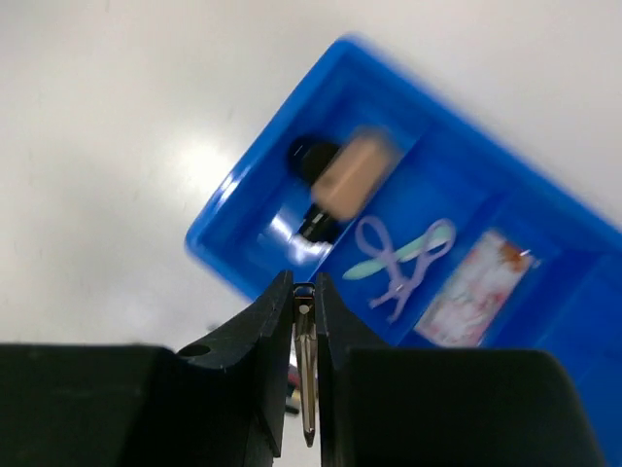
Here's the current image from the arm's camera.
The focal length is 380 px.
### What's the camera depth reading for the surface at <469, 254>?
The surface at <469, 254> has a depth from the camera of 32.9 centimeters.

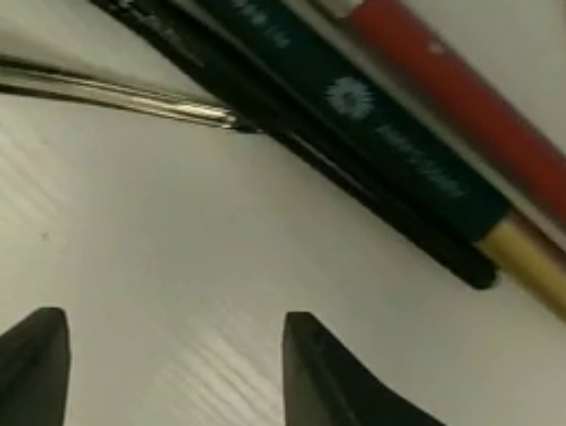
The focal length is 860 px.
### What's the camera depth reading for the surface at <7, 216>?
The surface at <7, 216> has a depth from the camera of 21.4 centimeters.

